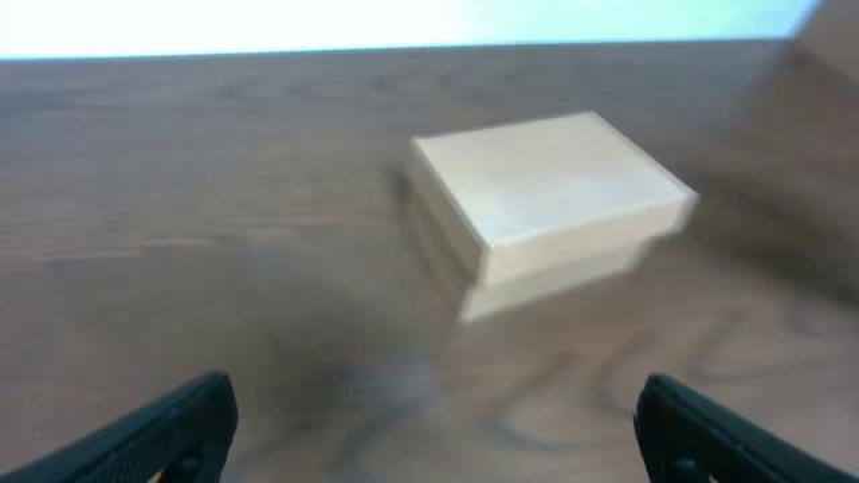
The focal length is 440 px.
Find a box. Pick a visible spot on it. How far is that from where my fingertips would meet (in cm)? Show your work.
Where the fingertips would meet: at (428, 396), depth ≈ 9.5 cm
Box: at (544, 201), depth ≈ 32.6 cm
Ahead = object depth - fingertip depth = 32.6 - 9.5 = 23.1 cm
Right of the fingertips ≈ 8.4 cm
Down from the fingertips ≈ -6.4 cm
Straight-line distance = √(ahead² + right² + down²) = √(23.1² + 8.4² + (-6.4)²) = 25.4 cm
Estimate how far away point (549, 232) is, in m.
0.307
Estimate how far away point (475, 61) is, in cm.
67.3
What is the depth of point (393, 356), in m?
0.354
